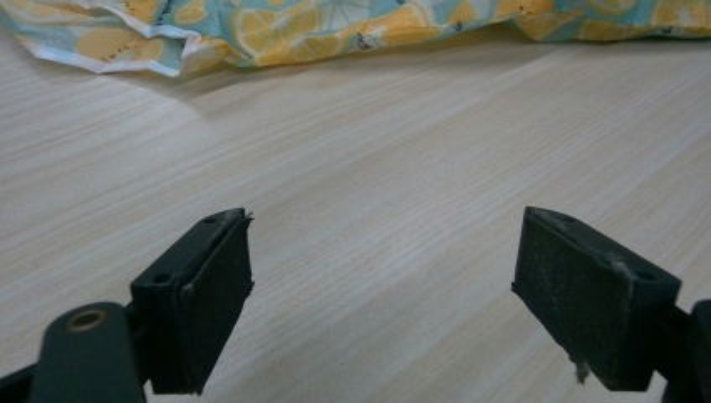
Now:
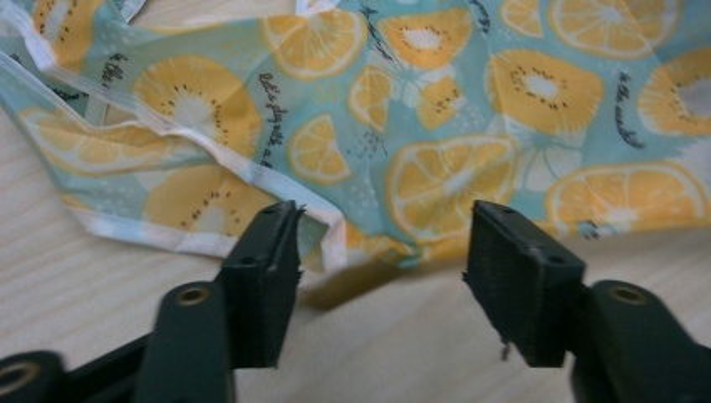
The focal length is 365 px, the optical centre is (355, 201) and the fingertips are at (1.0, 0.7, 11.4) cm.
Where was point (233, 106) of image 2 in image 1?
out of view
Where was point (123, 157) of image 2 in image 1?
[59, 15]
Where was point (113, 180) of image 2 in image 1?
[52, 28]
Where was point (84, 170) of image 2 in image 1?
[32, 21]
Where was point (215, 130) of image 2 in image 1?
[125, 7]
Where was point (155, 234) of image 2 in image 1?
[83, 61]
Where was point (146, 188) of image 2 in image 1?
[76, 35]
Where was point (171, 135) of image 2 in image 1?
[93, 8]
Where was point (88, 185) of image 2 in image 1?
[35, 29]
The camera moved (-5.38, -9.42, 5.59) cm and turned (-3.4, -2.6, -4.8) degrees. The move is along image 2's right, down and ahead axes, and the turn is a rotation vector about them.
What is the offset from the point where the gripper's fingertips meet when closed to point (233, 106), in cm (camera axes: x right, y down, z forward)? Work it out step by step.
In image 1: out of view, so can't triangulate
Depth by eye ≈ 13.9 cm
Right of the camera = (x - centre x) × depth / focal length = (233 - 355) × 13.9 / 365 = -4.6 cm
Down from the camera = (y - centre y) × depth / focal length = (106 - 201) × 13.9 / 365 = -3.6 cm
Offset = (right, down, depth) - fingertips = (-4.6, -3.6, 13.9) - (1.0, 0.7, 11.4) = (-5.6, -4.3, 2.5) cm
If I closed now, would that point be between the fingertips? no
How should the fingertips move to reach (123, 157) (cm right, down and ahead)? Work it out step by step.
In image 1: (59, 15)
Lens distortion: small
With the camera's turn undone = (59, 15) rotated by (3.4, 2.6, 4.8) degrees = (93, -30)
Parallax in y = -30 - 157 = -187 px
Pixels from centre = -30 - 201 = -231 px
Depth = (focal length × move down - pixels from centre × move ahead) / parallax = (365 × (-9.42) - (-231) × 5.59) / (-187) = (-3438.3 - (-1291.29)) / (-187) = -2147.01 / (-187) = 11.5 cm
Right of the camera = (x - centre x) × depth / focal length = (123 - 355) × 11.5 / 365 = -7.3 cm
Down from the camera = (y - centre y) × depth / focal length = (157 - 201) × 11.5 / 365 = -1.4 cm
Offset = (right, down, depth) - fingertips = (-7.3, -1.4, 11.5) - (1.0, 0.7, 11.4) = (-8.3, -2.1, 0.1) cm
If I closed now, would that point be between the fingertips? no
